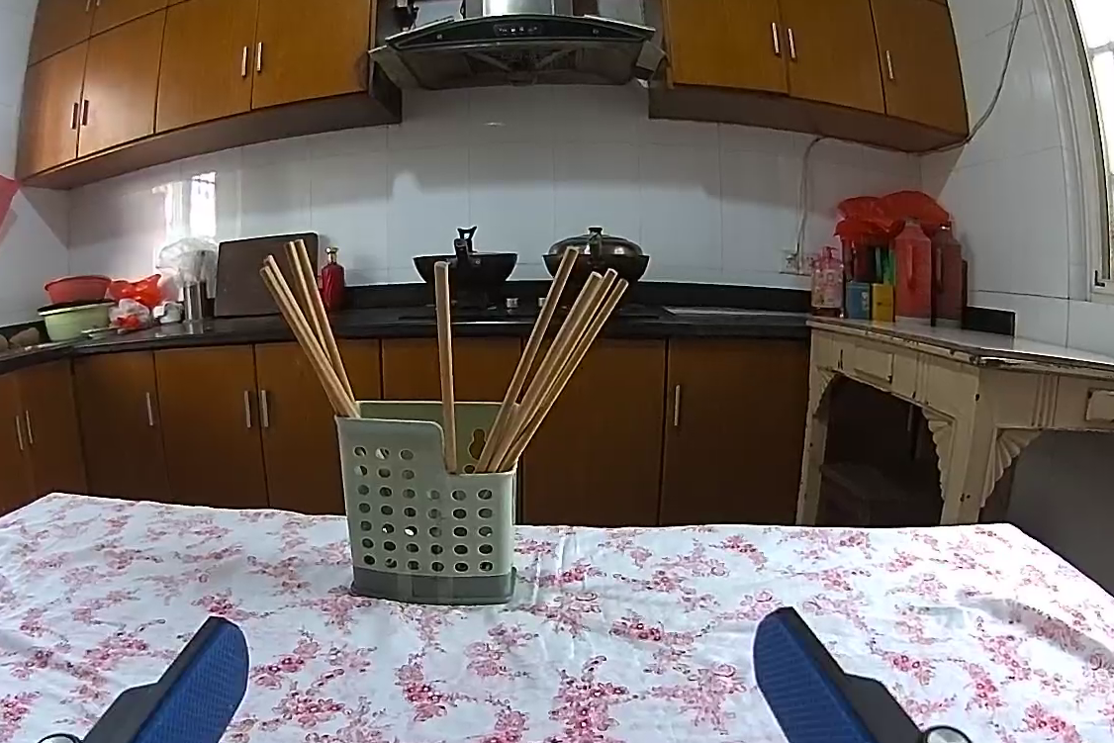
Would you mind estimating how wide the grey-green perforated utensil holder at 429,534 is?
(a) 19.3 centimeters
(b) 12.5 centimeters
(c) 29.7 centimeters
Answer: (b)
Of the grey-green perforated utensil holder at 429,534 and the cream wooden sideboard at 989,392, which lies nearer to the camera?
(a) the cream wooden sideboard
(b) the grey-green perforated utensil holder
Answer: (b)
